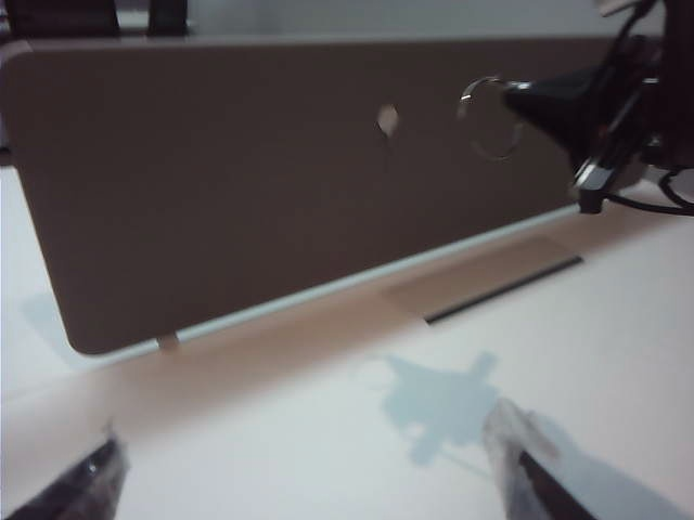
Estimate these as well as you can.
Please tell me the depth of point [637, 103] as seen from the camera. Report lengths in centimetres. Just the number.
27.5
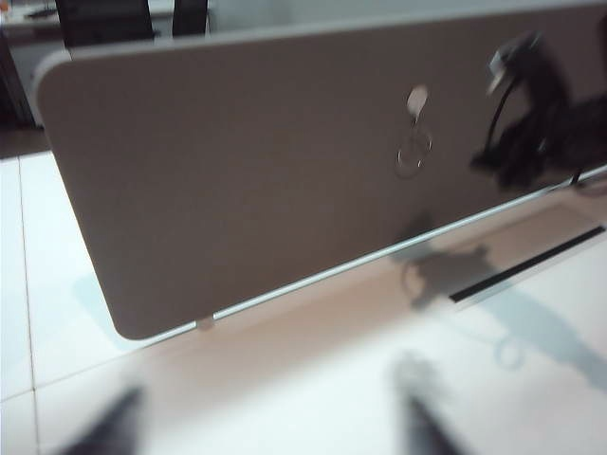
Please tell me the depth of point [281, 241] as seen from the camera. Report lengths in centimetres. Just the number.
54.8
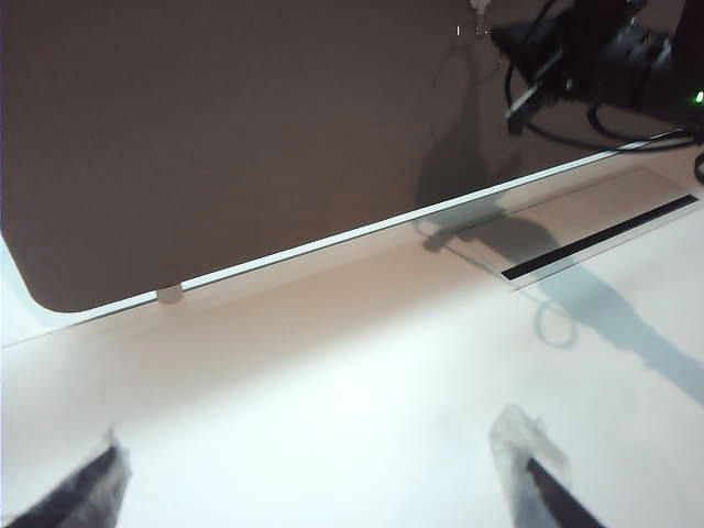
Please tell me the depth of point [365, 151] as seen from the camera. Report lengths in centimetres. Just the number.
47.9
